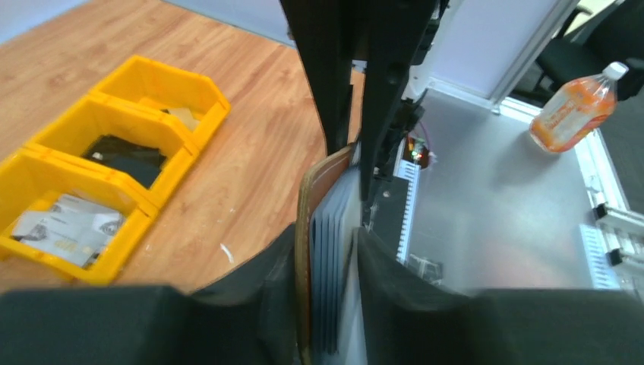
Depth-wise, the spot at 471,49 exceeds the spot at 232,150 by 195mm.
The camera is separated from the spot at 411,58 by 122mm.
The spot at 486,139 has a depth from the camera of 747mm.
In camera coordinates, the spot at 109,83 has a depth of 523mm.
